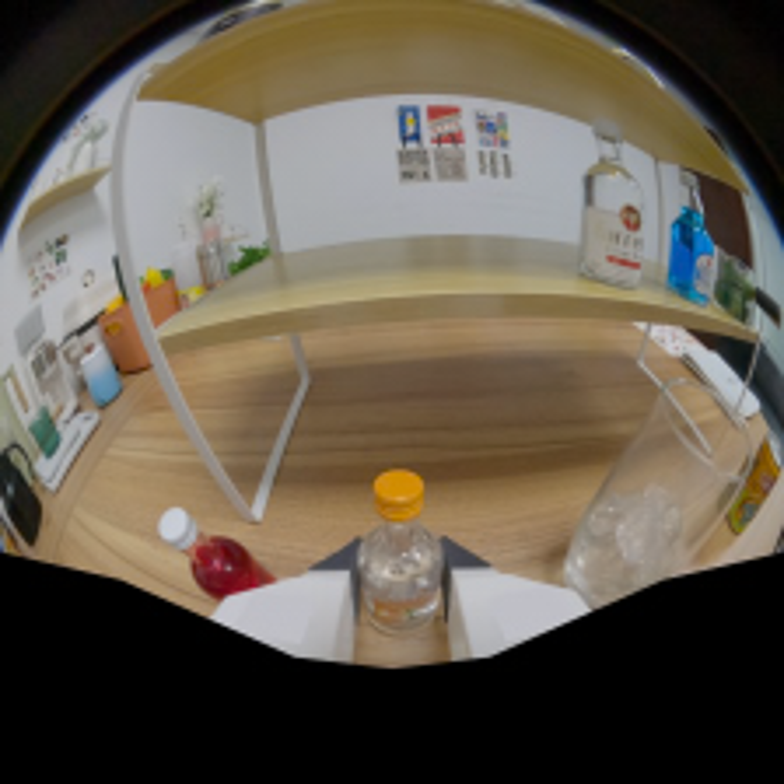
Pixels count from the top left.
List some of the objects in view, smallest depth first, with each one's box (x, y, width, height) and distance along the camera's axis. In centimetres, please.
- red bottle with white cap: [158, 508, 118, 90], 11.0 cm
- wooden shelf: [158, 234, 598, 120], 13.0 cm
- yellow package: [144, 270, 20, 17], 44.4 cm
- yellow package: [178, 287, 28, 21], 51.0 cm

